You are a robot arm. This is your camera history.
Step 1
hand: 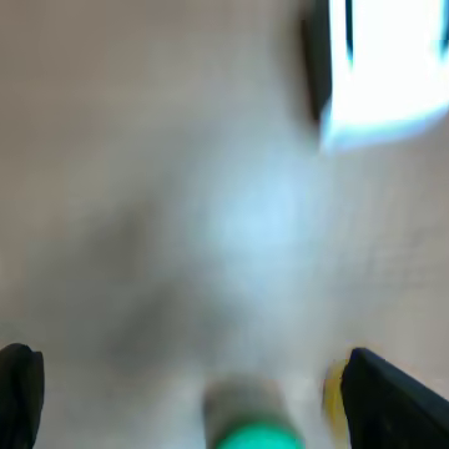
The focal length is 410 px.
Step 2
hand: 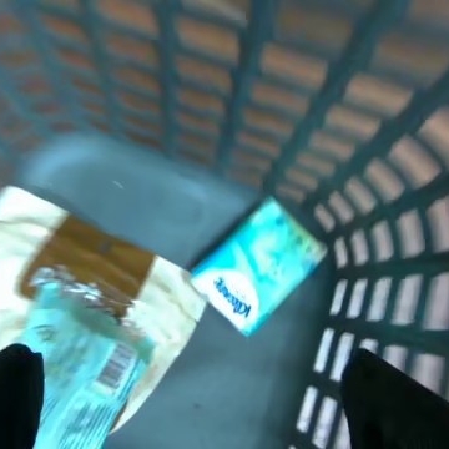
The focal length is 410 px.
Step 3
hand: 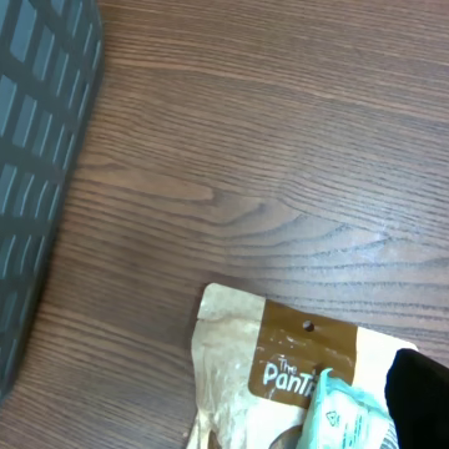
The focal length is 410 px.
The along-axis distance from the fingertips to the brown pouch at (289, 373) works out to 4.9 in.
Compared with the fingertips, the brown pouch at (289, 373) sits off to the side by 2.7 in right.
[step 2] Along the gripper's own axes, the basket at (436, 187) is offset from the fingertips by 4.1 in right, 0.5 in up and 3.5 in forward.
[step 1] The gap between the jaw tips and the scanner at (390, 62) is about 10.1 in.
